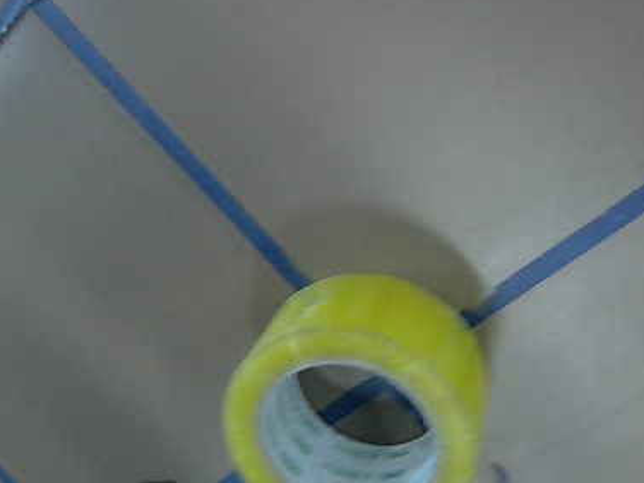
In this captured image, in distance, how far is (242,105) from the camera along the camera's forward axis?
0.34 m

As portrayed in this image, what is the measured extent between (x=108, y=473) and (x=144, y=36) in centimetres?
25.4

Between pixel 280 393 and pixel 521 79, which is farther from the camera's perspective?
pixel 280 393

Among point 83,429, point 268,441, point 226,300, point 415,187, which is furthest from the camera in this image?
point 83,429

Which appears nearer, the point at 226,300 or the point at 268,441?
the point at 268,441

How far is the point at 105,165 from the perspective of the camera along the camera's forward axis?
14.84 inches

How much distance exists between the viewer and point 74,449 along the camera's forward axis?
46.3cm

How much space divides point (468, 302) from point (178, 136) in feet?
0.49

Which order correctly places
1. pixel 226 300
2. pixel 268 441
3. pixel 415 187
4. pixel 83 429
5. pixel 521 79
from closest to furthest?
pixel 521 79
pixel 415 187
pixel 268 441
pixel 226 300
pixel 83 429

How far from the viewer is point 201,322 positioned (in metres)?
0.40

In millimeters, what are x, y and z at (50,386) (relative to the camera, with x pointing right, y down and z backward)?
(-148, 79, -447)

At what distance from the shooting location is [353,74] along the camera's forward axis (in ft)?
1.07

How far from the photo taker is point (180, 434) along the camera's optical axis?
1.430ft

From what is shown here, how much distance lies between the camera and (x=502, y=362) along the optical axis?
36.4 centimetres

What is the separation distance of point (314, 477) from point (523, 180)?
16.7cm

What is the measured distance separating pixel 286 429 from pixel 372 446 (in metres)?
0.05

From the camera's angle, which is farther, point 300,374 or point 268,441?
point 300,374

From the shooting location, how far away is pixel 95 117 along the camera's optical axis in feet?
1.21

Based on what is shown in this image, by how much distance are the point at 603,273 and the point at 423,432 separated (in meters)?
0.12

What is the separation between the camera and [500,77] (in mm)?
309

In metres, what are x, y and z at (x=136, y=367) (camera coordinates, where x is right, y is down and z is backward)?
(-0.097, 0.066, -0.425)

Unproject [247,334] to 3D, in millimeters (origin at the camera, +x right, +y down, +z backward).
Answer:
(-37, 46, -397)

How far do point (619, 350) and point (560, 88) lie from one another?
4.73 inches
